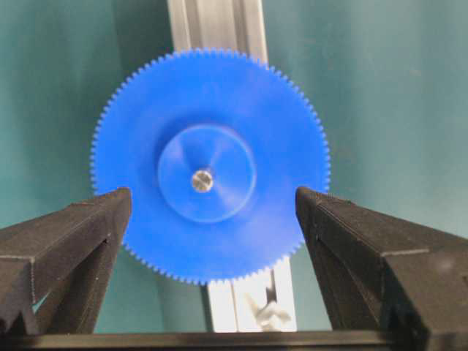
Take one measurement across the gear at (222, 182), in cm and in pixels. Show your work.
Physical size ~ 14.9 cm
Opposite edges: (155, 61), (268, 266)
Size in pixels = sqrt((268 - 155)**2 + (266 - 61)**2) = 234 px
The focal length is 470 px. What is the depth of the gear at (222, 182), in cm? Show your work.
Distance from the camera = focal length * physical size / size in pixels = 470 * 14.9 / 234 = 29.9 cm
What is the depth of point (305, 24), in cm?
32.5
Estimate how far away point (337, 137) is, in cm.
33.7
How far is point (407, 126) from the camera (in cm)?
33.2
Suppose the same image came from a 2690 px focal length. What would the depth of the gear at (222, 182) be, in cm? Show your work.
Distance from the camera = focal length * physical size / size in pixels = 2690 * 14.9 / 234 = 171.3 cm
